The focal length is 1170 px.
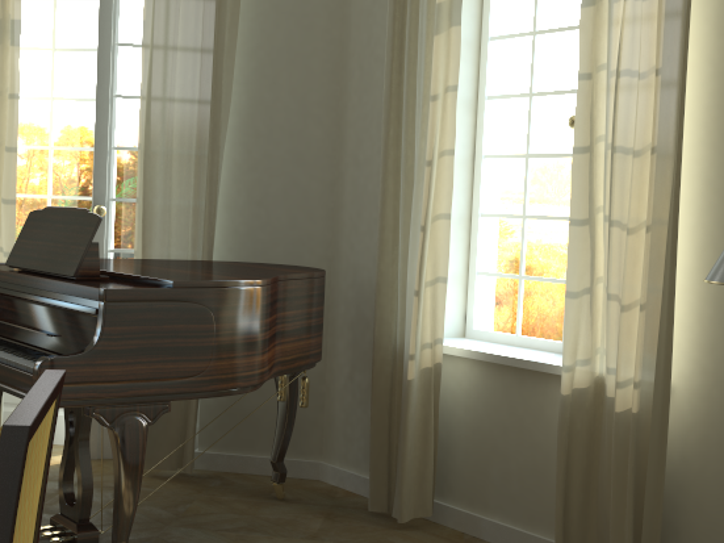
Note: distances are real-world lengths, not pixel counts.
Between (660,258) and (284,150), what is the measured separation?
2462mm

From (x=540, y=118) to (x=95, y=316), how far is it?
2.43 meters

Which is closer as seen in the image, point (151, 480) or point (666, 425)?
point (666, 425)

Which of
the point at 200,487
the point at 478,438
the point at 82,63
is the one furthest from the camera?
the point at 82,63

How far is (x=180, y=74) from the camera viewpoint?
6195 millimetres

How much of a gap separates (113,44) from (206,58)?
635 mm

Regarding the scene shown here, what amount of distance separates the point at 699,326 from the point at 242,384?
5.78 ft

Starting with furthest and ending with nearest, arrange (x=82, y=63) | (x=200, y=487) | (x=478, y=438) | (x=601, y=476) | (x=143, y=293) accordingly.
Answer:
(x=82, y=63)
(x=200, y=487)
(x=478, y=438)
(x=601, y=476)
(x=143, y=293)

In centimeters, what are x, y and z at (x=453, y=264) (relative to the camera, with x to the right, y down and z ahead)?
(45, -3, 588)

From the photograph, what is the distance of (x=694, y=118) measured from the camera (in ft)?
15.0

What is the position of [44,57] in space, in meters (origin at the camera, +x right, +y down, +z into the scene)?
(-1.88, -1.27, 6.77)

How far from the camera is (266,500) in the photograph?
230 inches

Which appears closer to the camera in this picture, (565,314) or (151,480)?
(565,314)

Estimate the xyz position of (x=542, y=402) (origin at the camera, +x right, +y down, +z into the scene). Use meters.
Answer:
(0.78, 0.57, 5.15)

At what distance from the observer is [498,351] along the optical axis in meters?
5.41

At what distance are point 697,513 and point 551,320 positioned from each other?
1265mm

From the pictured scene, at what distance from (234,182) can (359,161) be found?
0.72 meters

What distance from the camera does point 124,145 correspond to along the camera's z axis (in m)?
6.50

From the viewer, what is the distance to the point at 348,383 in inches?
244

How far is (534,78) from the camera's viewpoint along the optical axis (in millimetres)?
5623

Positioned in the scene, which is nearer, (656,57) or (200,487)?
(656,57)

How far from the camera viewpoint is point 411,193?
5.61 metres

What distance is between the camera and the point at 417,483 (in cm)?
546
